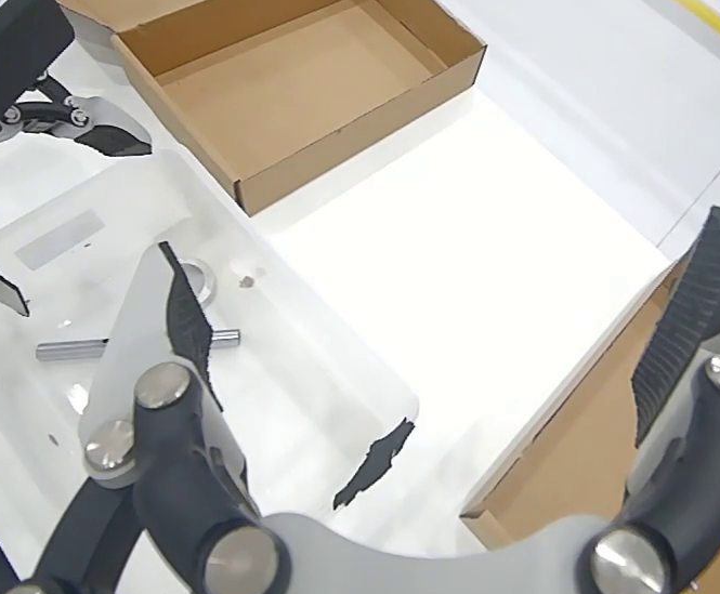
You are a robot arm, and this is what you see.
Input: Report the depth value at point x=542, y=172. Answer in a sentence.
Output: Seen from the camera, point x=542, y=172 lies at a depth of 0.558 m.
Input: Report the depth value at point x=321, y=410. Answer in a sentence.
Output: Seen from the camera, point x=321, y=410 lies at a depth of 0.459 m.
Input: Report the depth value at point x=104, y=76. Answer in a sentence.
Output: Seen from the camera, point x=104, y=76 lies at a depth of 0.574 m.
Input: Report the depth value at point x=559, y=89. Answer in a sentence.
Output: Seen from the camera, point x=559, y=89 lies at a depth of 1.438 m.
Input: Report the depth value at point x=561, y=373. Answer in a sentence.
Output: Seen from the camera, point x=561, y=373 lies at a depth of 0.479 m.
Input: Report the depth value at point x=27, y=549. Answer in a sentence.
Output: Seen from the camera, point x=27, y=549 lies at a depth of 0.413 m.
